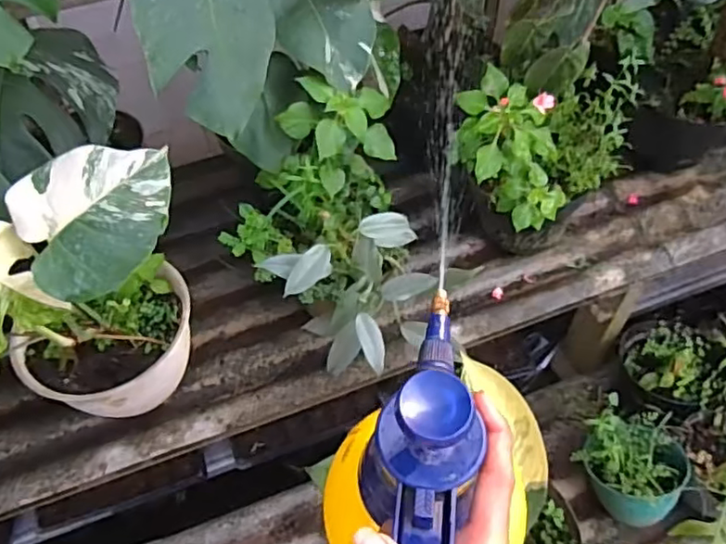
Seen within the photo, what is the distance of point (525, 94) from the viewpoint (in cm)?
75.9

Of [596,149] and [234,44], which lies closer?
[234,44]

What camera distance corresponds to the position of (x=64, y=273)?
0.548m

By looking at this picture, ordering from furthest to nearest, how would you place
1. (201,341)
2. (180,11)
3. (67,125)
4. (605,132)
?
(201,341) → (605,132) → (67,125) → (180,11)

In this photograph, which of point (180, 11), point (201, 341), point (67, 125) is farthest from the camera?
point (201, 341)

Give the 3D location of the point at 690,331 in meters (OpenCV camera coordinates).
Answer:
(0.541, 0.098, 1.032)

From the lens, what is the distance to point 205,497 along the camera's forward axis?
152.4 centimetres

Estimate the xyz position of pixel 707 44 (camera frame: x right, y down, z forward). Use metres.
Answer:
(0.549, -0.362, 0.986)

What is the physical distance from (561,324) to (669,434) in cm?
28.2

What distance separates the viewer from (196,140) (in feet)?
3.532

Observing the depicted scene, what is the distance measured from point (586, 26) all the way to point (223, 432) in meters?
0.696

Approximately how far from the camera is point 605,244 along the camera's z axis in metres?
1.003

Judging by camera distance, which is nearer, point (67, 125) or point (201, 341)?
point (67, 125)

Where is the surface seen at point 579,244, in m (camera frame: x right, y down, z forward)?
(0.349, -0.045, 1.006)

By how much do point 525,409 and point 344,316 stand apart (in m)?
0.239

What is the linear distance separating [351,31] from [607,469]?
77.4 centimetres

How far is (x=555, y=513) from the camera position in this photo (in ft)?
2.893

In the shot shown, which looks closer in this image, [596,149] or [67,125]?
[67,125]

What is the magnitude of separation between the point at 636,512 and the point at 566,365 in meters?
0.349

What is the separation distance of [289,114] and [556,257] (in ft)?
1.649

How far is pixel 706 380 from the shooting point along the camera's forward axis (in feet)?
3.298

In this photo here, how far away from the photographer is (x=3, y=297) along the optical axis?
0.562 m

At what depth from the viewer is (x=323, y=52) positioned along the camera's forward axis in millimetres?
729
